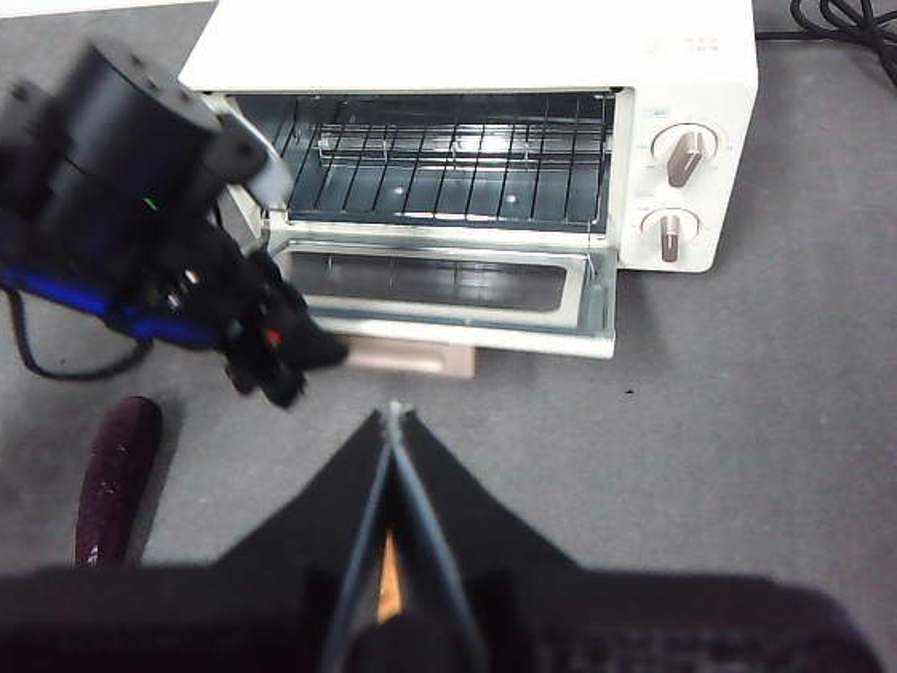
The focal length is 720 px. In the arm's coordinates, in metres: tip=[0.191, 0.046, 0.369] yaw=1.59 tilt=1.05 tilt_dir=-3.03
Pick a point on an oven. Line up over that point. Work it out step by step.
Oven: pixel (514, 2)
Spot straight below the gripper: below the image
Error right in the image ≈ 0.055 m
Error up in the image ≈ 0.375 m
Image right, in the arm's axes = (cos(yaw), sin(yaw)) = (cos(1.59), sin(1.59)) = (-0.019, 1.000)
Image up, in the arm's axes = (-sin(yaw), cos(yaw)) = (-1.000, -0.019)
Move = error right · image right + error up · image up = 0.055 · (-0.019, 1.000) + 0.375 · (-1.000, -0.019) = (-0.376, 0.048) m
New position = tip + move = (0.191, 0.046) + (-0.376, 0.048) = (-0.185, 0.094) m
Length of the move = √((-0.376)² + 0.048²) = 0.379 m
Already lined up (within 0.02 m)? 0.379 ≥ 0.02, so no
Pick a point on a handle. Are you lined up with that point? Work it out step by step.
Handle: pixel (410, 362)
Spot straight below the gripper: below the image
Error right in the image ≈ -0.037 m
Error up in the image ≈ 0.224 m
Image right, in the arm's axes = (cos(yaw), sin(yaw)) = (cos(1.59), sin(1.59)) = (-0.019, 1.000)
Image up, in the arm's axes = (-sin(yaw), cos(yaw)) = (-1.000, -0.019)
Move = error right · image right + error up · image up = -0.037 · (-0.019, 1.000) + 0.224 · (-1.000, -0.019) = (-0.223, -0.041) m
New position = tip + move = (0.191, 0.046) + (-0.223, -0.041) = (-0.032, 0.005) m
Length of the move = √((-0.223)² + (-0.041)²) = 0.227 m
Lined up (within 0.02 m)? 0.227 ≥ 0.02, so no
